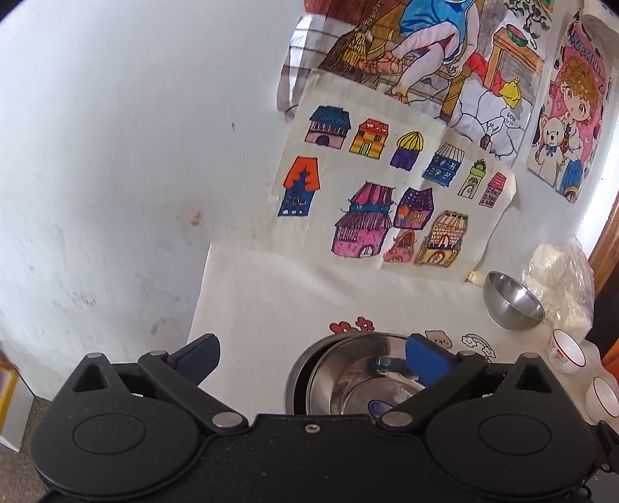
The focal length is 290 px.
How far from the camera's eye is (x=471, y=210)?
1.322ft

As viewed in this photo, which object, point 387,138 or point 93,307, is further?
point 93,307

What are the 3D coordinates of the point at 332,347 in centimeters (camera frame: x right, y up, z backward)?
(1.6, -6.5, -22.8)

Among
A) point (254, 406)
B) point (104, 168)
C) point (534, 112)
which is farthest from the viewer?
point (534, 112)

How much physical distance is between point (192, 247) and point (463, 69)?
17.06 inches

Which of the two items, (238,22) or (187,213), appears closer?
(238,22)

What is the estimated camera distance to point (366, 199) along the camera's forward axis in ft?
1.195

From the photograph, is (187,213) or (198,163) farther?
(187,213)

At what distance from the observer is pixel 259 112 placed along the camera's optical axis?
11.08 inches

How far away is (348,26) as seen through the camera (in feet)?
0.763

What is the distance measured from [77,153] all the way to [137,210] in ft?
0.390

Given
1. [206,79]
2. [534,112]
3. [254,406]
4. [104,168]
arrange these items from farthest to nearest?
[534,112] → [104,168] → [206,79] → [254,406]

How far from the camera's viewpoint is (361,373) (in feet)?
0.749

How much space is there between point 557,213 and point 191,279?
708mm

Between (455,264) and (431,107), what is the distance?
0.863 feet

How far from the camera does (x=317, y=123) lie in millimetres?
297

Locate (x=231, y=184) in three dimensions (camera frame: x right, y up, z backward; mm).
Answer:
(-95, 98, -323)

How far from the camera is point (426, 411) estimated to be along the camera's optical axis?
0.061 meters

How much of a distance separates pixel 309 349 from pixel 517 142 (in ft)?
1.433

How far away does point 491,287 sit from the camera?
384 mm

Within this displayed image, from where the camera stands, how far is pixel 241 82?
25.8 cm

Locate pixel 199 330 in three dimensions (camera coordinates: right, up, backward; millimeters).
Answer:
(-102, -57, -245)

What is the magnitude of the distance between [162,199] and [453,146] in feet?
1.261
